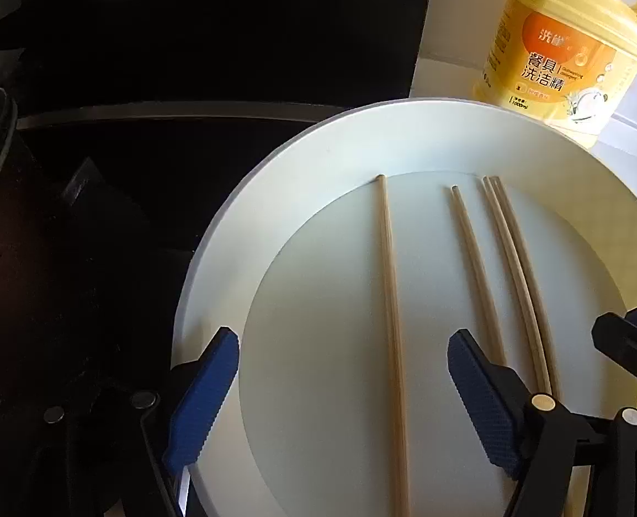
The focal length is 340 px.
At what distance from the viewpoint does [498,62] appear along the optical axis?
0.693ft

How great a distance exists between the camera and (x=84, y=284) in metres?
0.120

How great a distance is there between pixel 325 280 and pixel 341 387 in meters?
0.059

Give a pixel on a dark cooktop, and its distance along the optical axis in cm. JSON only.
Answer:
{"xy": [150, 40], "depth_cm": 23.4}

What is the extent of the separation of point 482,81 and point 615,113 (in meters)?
0.218

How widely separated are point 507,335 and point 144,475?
183 mm

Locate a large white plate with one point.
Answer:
[636,240]

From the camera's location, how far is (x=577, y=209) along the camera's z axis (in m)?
0.192

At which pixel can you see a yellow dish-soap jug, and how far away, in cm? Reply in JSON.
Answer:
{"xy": [572, 57], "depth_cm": 16.7}

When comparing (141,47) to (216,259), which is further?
(141,47)

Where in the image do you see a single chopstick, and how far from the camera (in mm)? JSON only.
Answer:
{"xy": [391, 294], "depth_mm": 178}

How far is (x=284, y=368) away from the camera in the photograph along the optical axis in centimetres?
16.1

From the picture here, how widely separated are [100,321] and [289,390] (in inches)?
3.72

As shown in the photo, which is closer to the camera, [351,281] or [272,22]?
[351,281]

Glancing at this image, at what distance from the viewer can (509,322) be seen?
0.557 ft

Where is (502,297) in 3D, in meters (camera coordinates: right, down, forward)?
(0.107, 0.024, 0.177)

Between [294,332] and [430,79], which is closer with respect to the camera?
[294,332]

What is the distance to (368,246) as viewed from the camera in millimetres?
194

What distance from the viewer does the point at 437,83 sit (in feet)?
0.985

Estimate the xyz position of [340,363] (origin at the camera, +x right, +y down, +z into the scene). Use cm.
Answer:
(1.1, 5.2, 16.2)

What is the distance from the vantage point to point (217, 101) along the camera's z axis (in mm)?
291
